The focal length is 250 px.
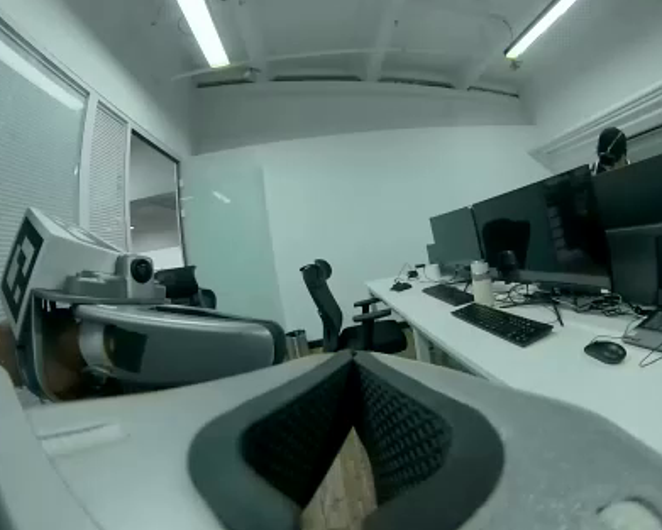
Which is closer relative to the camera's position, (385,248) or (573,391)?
(573,391)

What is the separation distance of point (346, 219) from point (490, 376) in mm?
2513

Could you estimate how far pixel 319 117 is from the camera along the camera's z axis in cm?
291.9

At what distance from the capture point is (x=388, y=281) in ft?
7.087

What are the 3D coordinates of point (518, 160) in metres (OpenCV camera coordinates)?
(2.792, -1.505, 3.025)

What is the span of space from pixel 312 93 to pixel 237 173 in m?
1.440

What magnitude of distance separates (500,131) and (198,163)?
4.226 metres

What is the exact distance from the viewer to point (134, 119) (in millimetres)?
1698

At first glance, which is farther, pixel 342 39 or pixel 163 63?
pixel 342 39

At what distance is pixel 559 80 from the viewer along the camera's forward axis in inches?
85.05

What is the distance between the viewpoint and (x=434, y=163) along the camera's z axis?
297.2cm

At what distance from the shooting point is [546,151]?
9.266 feet

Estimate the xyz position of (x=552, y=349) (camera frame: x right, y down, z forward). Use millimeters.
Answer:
(568, 241, 527)

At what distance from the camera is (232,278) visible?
2818 millimetres

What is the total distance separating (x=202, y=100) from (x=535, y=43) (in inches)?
178.16

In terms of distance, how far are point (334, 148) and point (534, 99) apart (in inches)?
129.77

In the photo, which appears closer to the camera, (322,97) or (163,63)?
(163,63)

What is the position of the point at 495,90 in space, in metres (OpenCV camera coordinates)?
(2.630, -2.761, 3.056)

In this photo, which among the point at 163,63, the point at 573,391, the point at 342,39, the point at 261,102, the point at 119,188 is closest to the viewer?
the point at 573,391

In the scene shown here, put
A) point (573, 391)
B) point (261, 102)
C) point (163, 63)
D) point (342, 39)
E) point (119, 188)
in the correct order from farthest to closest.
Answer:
point (261, 102), point (342, 39), point (163, 63), point (119, 188), point (573, 391)

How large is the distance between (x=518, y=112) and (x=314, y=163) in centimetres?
346.6

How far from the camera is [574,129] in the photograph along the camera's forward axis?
6.923ft

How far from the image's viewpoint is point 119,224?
1.593 metres
